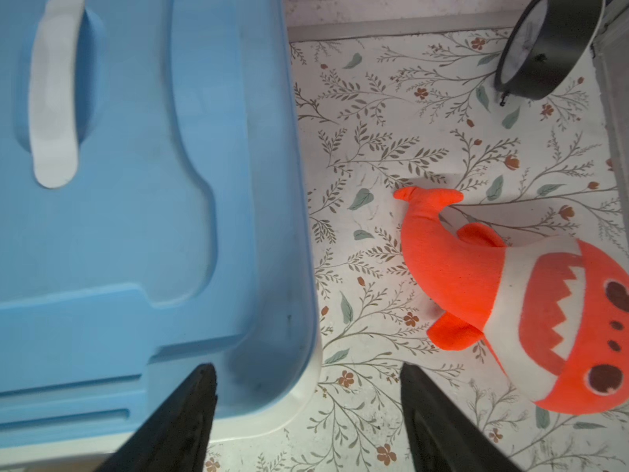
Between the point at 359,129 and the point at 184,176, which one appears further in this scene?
the point at 359,129

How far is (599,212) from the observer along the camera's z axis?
0.290m

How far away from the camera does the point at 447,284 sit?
0.235m

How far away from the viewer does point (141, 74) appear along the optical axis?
129mm

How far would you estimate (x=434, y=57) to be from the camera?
0.324 meters

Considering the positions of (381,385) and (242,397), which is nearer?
(242,397)

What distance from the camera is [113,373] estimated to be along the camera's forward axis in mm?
113

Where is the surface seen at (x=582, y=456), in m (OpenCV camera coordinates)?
(0.258, 0.198, 0.263)

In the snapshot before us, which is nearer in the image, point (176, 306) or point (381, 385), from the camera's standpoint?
point (176, 306)

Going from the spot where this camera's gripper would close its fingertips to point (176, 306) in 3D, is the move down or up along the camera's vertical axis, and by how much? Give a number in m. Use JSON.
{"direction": "up", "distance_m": 0.019}

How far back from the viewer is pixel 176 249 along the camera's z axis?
4.60 inches

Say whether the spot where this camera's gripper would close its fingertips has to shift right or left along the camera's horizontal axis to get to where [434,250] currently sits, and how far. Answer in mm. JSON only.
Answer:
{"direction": "right", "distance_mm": 114}

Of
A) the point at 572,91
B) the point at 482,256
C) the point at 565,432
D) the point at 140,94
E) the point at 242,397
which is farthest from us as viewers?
the point at 572,91

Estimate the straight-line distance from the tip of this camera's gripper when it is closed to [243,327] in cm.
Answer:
3.7

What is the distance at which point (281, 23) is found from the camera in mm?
121

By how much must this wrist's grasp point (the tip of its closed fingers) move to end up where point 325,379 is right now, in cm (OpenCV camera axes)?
(1.5, 9.4, 18.8)

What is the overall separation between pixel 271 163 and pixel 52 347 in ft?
0.398

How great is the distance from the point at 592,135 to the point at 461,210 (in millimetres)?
169

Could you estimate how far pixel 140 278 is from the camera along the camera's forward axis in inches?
4.55

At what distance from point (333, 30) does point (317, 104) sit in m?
0.104

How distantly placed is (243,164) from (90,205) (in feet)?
0.241

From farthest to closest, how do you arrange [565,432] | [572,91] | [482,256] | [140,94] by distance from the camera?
[572,91], [565,432], [482,256], [140,94]

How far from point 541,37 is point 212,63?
296 millimetres

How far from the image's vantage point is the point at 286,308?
10.8 cm

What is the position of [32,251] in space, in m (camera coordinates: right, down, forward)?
(-0.131, 0.007, 0.119)

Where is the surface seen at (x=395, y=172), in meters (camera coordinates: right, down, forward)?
(0.095, -0.070, 0.309)

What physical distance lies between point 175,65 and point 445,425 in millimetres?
175
